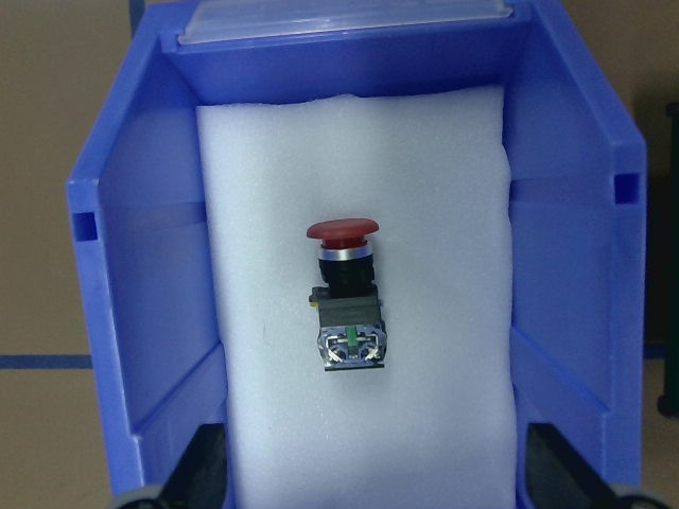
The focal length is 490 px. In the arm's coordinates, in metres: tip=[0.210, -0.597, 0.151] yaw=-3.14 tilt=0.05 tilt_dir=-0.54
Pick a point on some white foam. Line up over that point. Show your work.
White foam: pixel (446, 212)
Where the gripper would land: (374, 349)
Gap right in the image: about 0.041 m
Gap up in the image: about 0.070 m
Image right, in the arm's axes = (cos(yaw), sin(yaw)) = (cos(-3.14), sin(-3.14)) = (-1.000, -0.002)
Image up, in the arm's axes = (-sin(yaw), cos(yaw)) = (0.002, -1.000)
Move = gap right * image right + gap up * image up = 0.041 * (-1.000, -0.002) + 0.070 * (0.002, -1.000) = (-0.041, -0.070) m
Goal = tip + move = (0.210, -0.597) + (-0.041, -0.070) = (0.169, -0.667) m
Length of the move = sqrt((-0.041)^2 + (-0.070)^2) = 0.081 m
Lined up before the move (within 0.02 m)? 0.081 >= 0.02, so no
